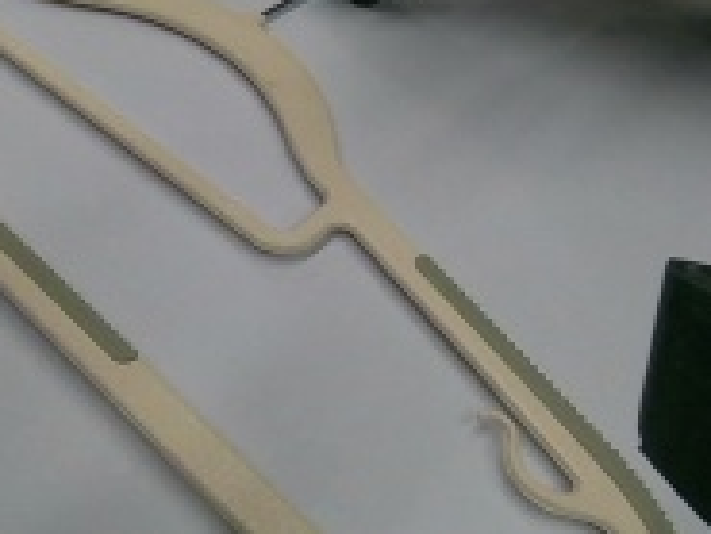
point (570, 501)-to-point (463, 71) depth gap (cm): 9.5
point (205, 109) distance from viewpoint (cm): 25.2
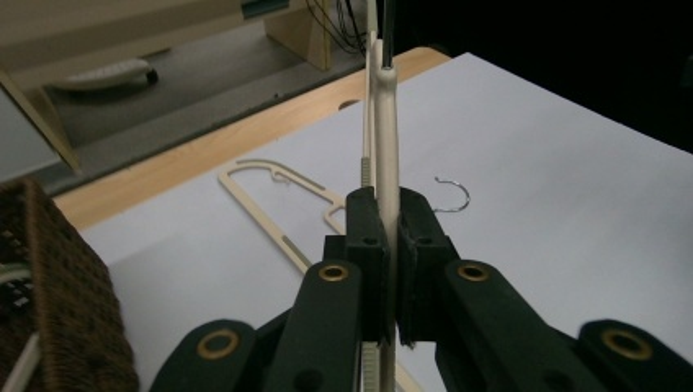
point (69, 286)-to-point (242, 183) depth gap (cm): 18.5
point (71, 92) distance from viewpoint (cm): 164.9
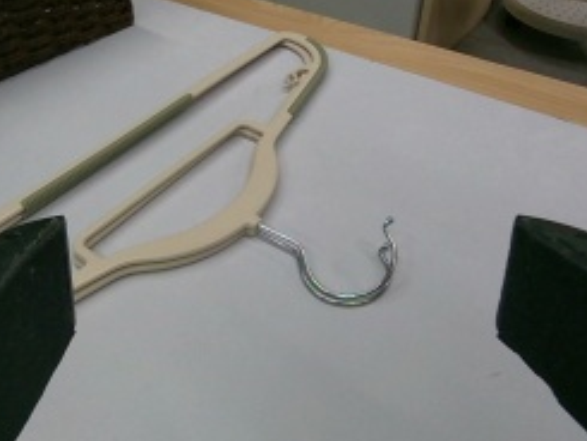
point (274, 382)-to-point (288, 274) depth gap (cm): 4.4
point (506, 13) distance from viewpoint (cm): 194.1
